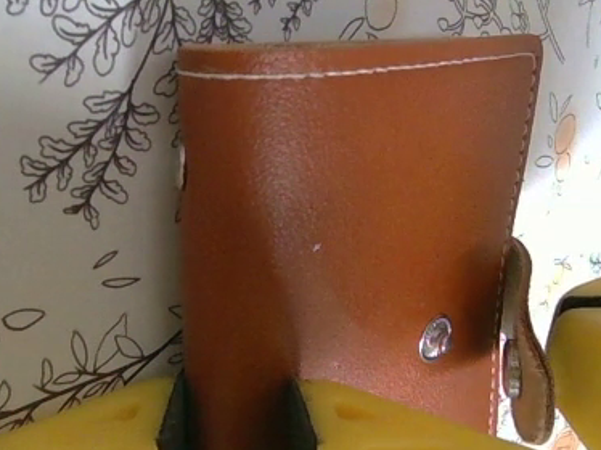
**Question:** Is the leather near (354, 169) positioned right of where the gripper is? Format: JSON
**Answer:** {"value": true}

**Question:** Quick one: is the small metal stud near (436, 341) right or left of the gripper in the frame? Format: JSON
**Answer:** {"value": "right"}

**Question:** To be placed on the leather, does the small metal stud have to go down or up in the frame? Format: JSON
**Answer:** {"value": "up"}

